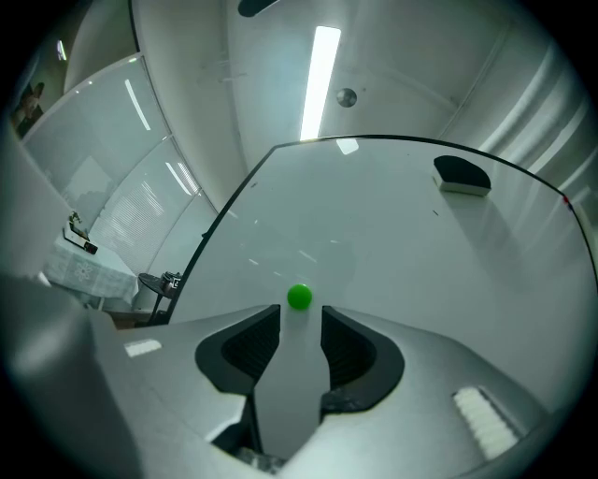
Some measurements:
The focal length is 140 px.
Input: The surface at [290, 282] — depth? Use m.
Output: 0.176 m
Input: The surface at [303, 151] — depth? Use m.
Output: 0.357 m
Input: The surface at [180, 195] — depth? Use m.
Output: 1.845 m
